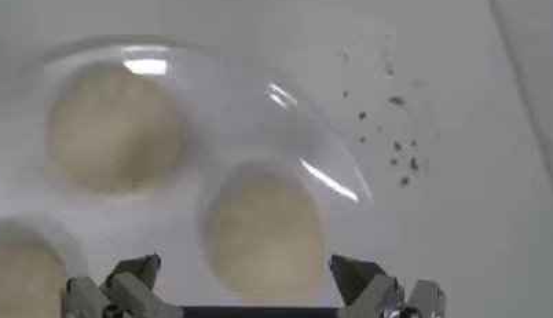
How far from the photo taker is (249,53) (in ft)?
1.125

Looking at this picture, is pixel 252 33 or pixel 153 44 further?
pixel 252 33

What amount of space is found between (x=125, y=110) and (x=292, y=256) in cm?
15.3

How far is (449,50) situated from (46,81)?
1.094 ft

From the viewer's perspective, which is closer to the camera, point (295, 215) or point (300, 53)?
point (295, 215)

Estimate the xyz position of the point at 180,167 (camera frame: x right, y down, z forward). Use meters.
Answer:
(-0.066, 0.006, 0.304)

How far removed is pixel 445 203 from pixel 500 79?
13.4 centimetres

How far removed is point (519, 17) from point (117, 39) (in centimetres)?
37.8

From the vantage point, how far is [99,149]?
0.284m

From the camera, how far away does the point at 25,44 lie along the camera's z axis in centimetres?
28.4

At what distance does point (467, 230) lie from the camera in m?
0.384

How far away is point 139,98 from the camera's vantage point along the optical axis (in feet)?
0.973

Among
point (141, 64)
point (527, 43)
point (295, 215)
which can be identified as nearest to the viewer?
point (141, 64)

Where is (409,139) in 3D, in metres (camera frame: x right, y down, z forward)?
(0.106, -0.016, 0.382)

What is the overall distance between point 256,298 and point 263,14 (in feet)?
0.701

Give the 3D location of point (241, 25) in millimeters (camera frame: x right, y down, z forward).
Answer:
(-28, -103, 347)

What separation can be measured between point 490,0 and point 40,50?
39.9 cm

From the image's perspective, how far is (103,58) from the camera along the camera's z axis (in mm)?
284

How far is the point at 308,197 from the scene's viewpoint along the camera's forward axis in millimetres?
334

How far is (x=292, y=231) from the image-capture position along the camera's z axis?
0.324m

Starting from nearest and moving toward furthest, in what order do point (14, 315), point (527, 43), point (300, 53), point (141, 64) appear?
point (14, 315) → point (141, 64) → point (300, 53) → point (527, 43)

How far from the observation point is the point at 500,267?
38.7cm

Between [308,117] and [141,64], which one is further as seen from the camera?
[308,117]
